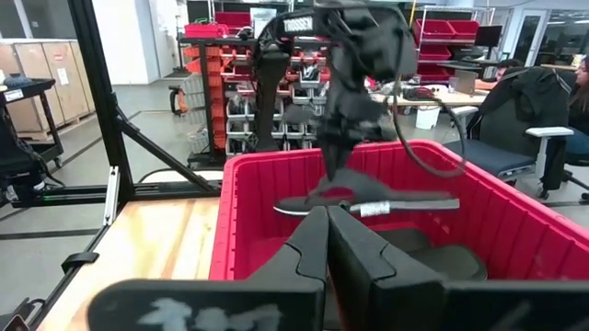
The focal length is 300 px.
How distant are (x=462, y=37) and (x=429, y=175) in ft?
16.263

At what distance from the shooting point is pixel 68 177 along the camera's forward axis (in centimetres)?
269.0

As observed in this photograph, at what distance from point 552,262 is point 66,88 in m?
4.643

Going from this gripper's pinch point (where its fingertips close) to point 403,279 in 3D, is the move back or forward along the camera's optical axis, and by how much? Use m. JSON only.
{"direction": "back", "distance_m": 0.053}

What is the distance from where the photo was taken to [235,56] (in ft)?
7.859

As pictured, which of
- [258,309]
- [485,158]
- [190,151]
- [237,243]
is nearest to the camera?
[258,309]

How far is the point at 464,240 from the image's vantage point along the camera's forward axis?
533 millimetres

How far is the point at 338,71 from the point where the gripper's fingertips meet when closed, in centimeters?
38.1

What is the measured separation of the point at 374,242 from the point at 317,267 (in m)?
0.019

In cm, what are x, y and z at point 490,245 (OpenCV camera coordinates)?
(31.3, 12.5, 47.4)

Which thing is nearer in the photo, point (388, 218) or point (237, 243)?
point (237, 243)

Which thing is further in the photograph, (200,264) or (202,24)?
(202,24)

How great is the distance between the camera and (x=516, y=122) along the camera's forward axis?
84.54 inches

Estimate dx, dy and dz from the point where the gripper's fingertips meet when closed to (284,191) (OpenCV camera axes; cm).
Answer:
(-3.4, 3.4, 52.7)

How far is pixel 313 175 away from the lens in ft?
2.076

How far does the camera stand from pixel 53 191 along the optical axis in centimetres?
81.9

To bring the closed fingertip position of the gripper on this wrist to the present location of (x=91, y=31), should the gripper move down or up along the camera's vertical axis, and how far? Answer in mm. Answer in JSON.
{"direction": "up", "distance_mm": 319}

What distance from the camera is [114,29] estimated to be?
205.75 inches

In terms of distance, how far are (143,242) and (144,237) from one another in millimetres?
16

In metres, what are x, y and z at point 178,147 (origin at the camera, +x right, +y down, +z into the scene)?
(-1.337, -0.222, 3.373)

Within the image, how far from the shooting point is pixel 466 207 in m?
0.526

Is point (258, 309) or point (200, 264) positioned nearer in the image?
point (258, 309)

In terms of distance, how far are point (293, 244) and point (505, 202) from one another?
0.481 metres

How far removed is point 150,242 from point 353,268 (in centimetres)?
69.9

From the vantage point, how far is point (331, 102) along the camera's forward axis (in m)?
0.453

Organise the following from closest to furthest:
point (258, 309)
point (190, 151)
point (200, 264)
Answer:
1. point (258, 309)
2. point (200, 264)
3. point (190, 151)

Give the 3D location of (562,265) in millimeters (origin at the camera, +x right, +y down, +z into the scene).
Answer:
(327, 120, 361)
